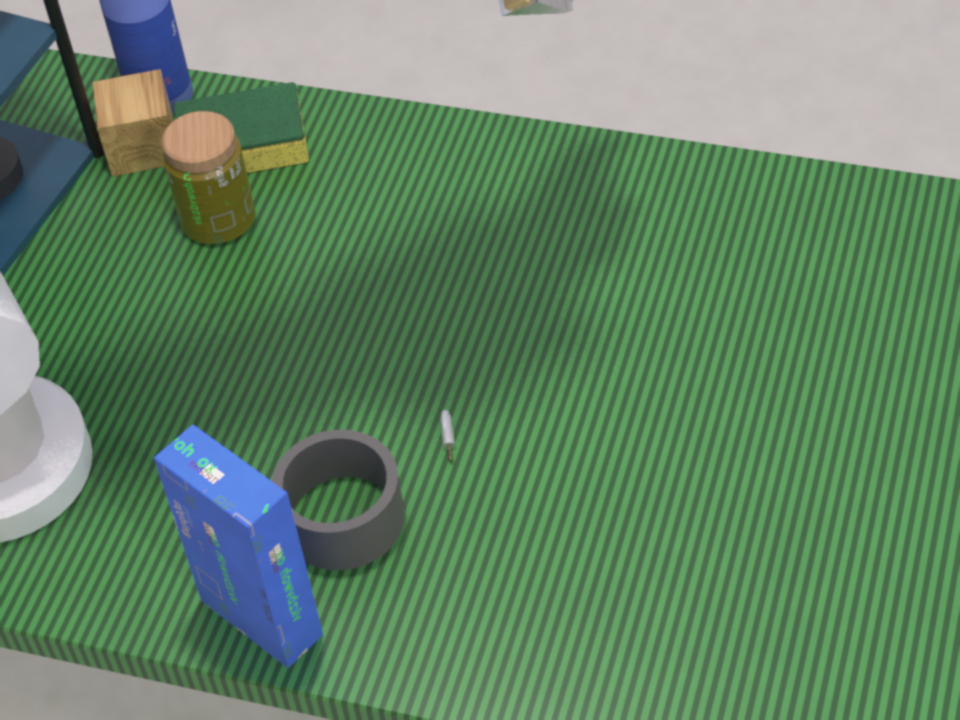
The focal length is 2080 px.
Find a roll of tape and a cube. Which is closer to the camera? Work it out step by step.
Roll of tape: pixel (339, 462), depth ≈ 155.1 cm
Cube: pixel (132, 120), depth ≈ 174.8 cm
Comparison: 155.1 < 174.8
Closer: roll of tape
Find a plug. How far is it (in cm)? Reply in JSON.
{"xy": [447, 433], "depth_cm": 157.2}
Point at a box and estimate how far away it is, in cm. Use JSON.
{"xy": [240, 544], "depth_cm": 136.1}
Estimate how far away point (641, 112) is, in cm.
288.4
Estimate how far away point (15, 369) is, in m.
1.445
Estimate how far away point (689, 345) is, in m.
1.621
